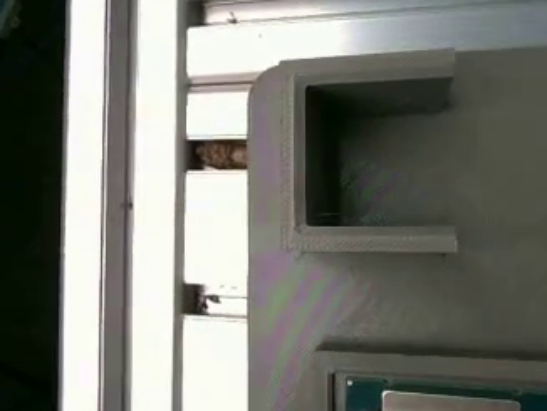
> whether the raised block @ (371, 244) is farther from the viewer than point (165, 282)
Nope
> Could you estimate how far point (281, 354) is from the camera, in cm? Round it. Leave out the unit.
16
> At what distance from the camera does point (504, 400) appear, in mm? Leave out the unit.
158
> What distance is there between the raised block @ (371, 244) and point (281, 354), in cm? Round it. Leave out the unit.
4
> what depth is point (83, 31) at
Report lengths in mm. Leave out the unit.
170
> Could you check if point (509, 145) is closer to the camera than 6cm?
Nope
